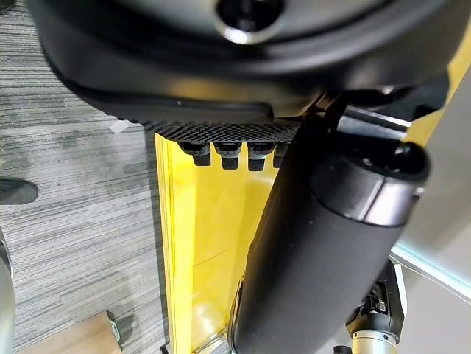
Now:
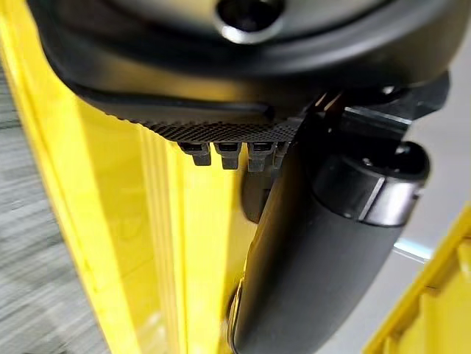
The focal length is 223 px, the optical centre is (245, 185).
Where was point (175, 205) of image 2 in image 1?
hidden
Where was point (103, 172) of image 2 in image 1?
[201, 181]
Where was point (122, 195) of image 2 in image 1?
[210, 200]
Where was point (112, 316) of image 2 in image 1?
[179, 297]
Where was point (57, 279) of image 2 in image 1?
[142, 255]
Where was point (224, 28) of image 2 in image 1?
moved
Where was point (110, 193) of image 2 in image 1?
[202, 198]
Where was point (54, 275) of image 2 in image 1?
[141, 252]
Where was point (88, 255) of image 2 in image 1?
[175, 245]
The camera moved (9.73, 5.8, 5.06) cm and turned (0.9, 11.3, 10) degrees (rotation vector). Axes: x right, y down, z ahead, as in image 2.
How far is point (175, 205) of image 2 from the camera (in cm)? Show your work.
In image 1: hidden, so can't triangulate
Estimated depth: about 24.0 cm
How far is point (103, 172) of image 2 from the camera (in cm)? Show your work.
In image 1: (201, 181)
Lens distortion: small
Without the rotation = (201, 181) rotated by (-0.9, -11.3, -10) degrees = (153, 197)
Disparity in x = 153 - 103 = 50 px
Pixels from centre = 153 - 245 = -92 px
Depth = (focal length * move right - pixels from centre * move ahead) / disparity = (223 * 9.73 - (-92) * 5.06) / 50 = (2169.79 - (-465.52)) / 50 = 2635.31 / 50 = 52.7 cm
